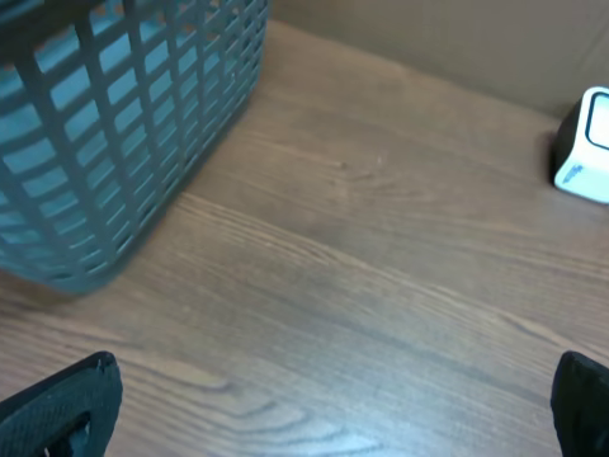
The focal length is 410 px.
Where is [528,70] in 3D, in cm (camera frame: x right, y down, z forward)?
(32.9, -23.2, 58.3)

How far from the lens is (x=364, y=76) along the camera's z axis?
0.609 meters

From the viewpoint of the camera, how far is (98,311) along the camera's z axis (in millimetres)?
365

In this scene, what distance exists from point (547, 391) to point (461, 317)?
333 mm

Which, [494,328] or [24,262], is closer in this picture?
[24,262]

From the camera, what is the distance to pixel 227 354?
1.164 feet

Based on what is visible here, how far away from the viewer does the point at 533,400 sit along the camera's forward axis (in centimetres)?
35.6

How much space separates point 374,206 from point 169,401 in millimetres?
283

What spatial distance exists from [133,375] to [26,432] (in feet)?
0.966

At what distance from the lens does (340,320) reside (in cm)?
38.2

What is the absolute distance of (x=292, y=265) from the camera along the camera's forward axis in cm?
41.0

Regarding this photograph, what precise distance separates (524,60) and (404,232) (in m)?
0.349

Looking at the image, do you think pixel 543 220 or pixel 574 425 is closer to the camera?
pixel 574 425

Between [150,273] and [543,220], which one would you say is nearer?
[150,273]

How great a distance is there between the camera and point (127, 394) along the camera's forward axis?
0.329 meters

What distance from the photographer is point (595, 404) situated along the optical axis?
0.241 feet

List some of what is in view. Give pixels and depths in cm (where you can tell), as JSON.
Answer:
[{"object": "grey mesh basket", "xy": [89, 140]}, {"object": "small white scanner", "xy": [604, 144], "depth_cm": 48.0}, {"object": "table", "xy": [341, 316], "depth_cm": 38.5}]

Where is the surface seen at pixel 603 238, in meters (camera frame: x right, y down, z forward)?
(0.365, 0.012, 0.478)
